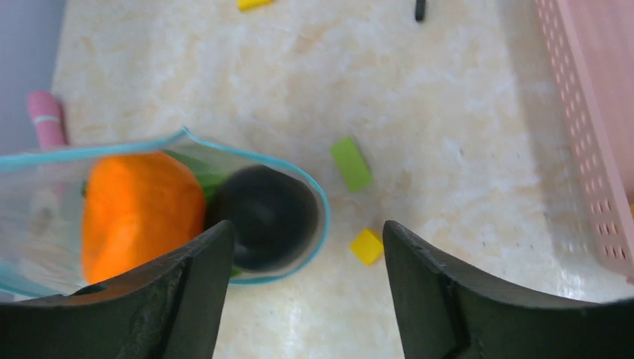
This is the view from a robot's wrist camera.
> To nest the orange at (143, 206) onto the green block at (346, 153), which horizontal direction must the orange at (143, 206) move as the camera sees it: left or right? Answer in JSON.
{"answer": "right"}
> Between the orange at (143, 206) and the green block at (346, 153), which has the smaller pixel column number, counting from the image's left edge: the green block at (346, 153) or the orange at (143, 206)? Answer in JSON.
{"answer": "the orange"}
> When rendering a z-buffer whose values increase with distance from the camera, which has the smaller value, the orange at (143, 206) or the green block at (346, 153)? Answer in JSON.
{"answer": "the orange"}
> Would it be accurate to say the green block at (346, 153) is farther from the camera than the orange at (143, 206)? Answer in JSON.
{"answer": "yes"}
